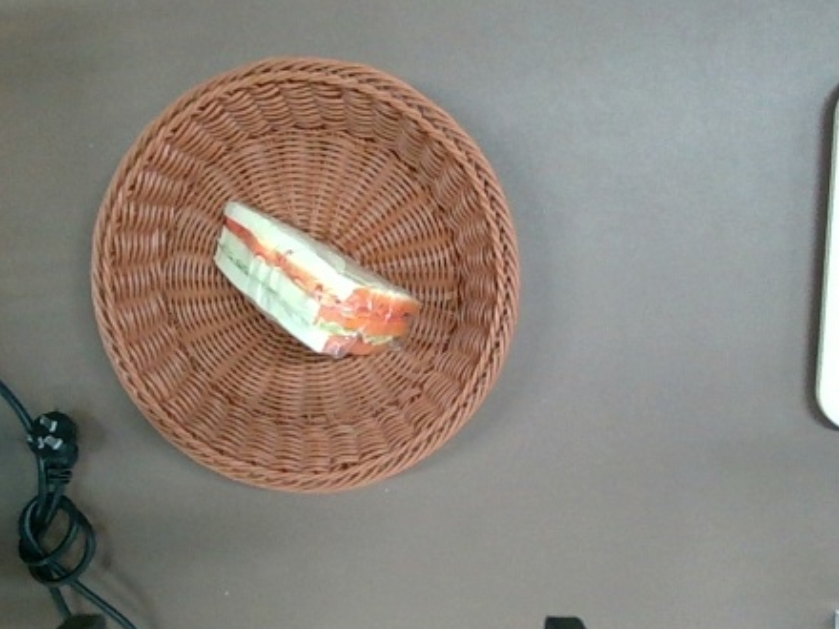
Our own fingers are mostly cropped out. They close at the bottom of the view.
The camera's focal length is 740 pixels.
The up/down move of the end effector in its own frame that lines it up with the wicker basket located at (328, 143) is 0.166 metres up.
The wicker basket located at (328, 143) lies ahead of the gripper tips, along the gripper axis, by 0.397 metres.
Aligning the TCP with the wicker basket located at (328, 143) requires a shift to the left.
